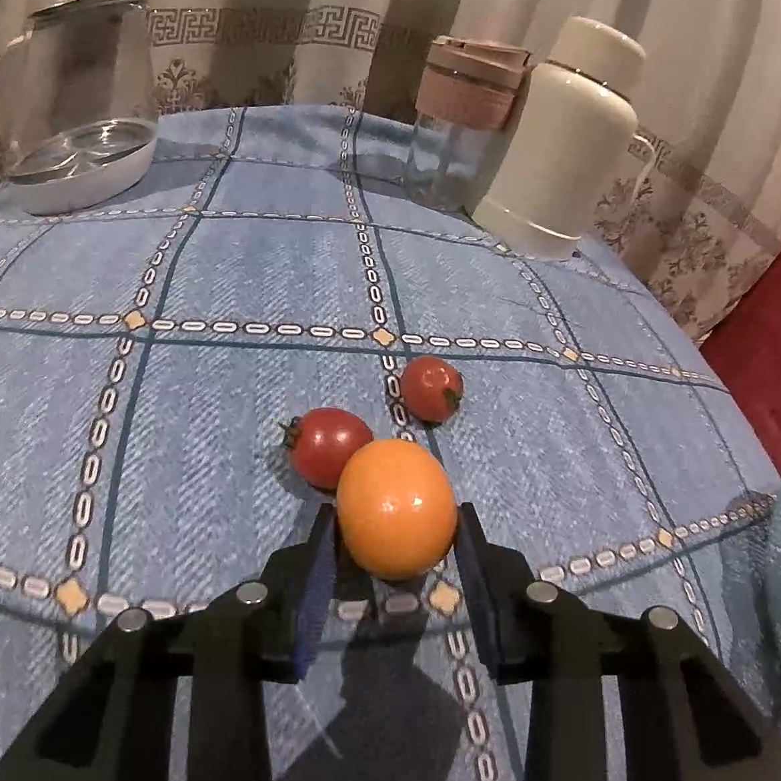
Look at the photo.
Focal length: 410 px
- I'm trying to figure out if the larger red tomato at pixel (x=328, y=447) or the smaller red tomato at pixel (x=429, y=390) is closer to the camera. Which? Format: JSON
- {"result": "larger red tomato"}
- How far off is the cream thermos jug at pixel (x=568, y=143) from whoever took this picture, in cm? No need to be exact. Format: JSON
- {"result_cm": 28}
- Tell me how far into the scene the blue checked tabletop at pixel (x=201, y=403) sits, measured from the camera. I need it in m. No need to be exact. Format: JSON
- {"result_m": 0.15}
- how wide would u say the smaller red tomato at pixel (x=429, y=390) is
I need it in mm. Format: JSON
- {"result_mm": 29}
